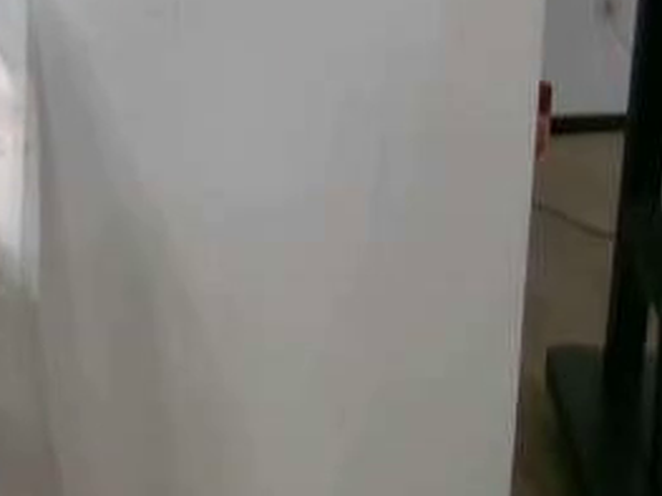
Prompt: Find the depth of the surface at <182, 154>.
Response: Roughly 0.555 m from the viewpoint.

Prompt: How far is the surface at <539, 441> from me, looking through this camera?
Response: The surface at <539, 441> sits about 1.139 m away.

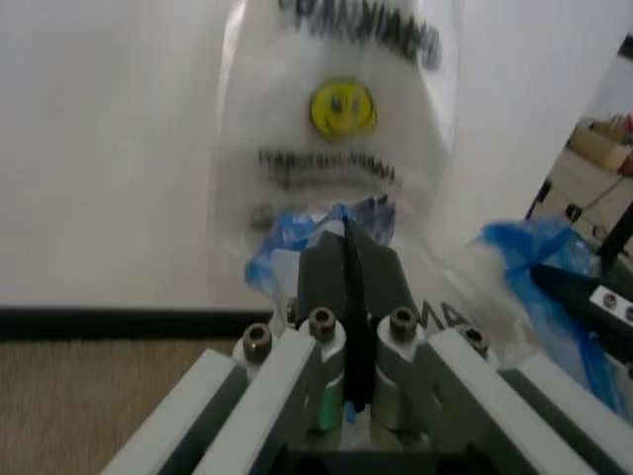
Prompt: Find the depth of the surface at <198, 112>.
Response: Roughly 0.405 m from the viewpoint.

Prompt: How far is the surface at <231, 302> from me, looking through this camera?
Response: The surface at <231, 302> sits about 0.556 m away.

